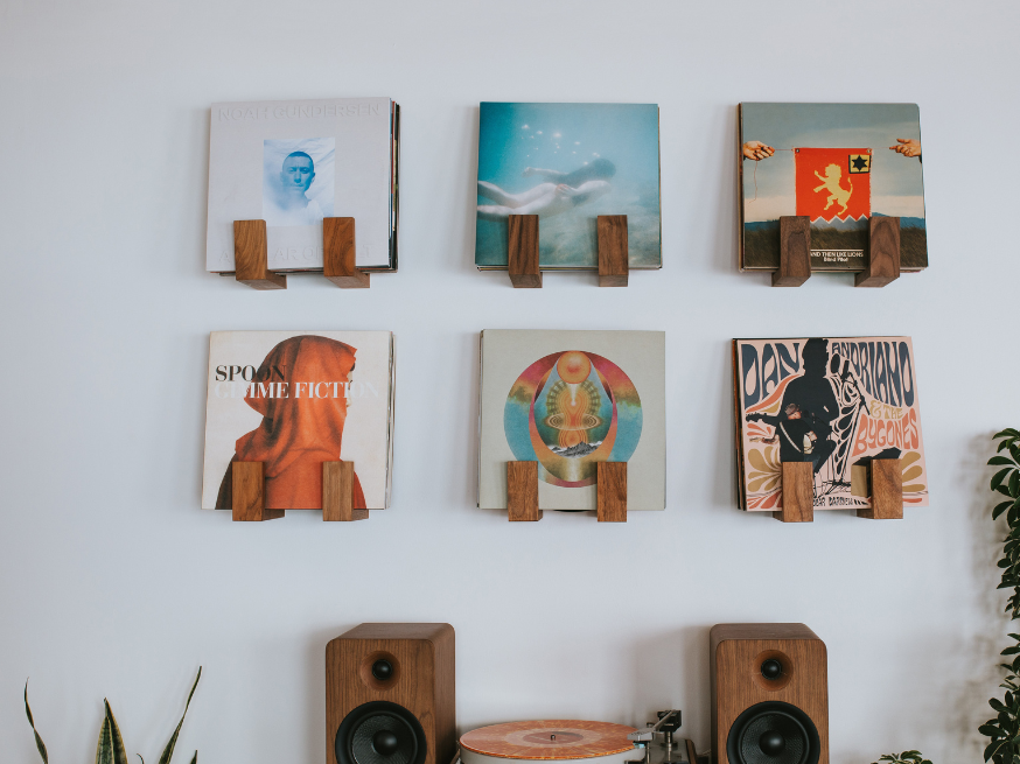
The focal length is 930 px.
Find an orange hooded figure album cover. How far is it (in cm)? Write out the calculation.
Pixel: (299, 414)
Opposite edges: (205, 425), (392, 402)
Apparent span = √((392 − 205)² + (425 − 402)²) = 188 px
Real span ≈ 32.9 cm
Depth = focal length × real span / apparent span = 930 × 32.9 / 188 = 162.8 cm
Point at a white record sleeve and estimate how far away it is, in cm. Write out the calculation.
Pixel: (301, 179)
Opposite edges: (208, 190), (392, 166)
Apparent span = √((392 − 208)² + (190 − 166)²) = 186 px
Real span ≈ 32.5 cm
Depth = focal length × real span / apparent span = 930 × 32.5 / 186 = 162.5 cm
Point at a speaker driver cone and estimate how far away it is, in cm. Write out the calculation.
Pixel: (774, 747)
Opposite edges: (727, 740), (818, 754)
Apparent span = √((818 − 727)² + (754 − 740)²) = 92 px
Real span ≈ 14.4 cm
Depth = focal length × real span / apparent span = 930 × 14.4 / 92 = 145.6 cm
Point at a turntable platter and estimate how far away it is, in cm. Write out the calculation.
Pixel: (550, 748)
Opposite edges: (461, 748), (638, 745)
Apparent span = √((638 − 461)² + (748 − 745)²) = 177 px
Real span ≈ 27.5 cm
Depth = focal length × real span / apparent span = 930 × 27.5 / 177 = 144.5 cm
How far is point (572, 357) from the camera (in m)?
1.630
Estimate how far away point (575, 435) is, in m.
1.623
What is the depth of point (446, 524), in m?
1.654
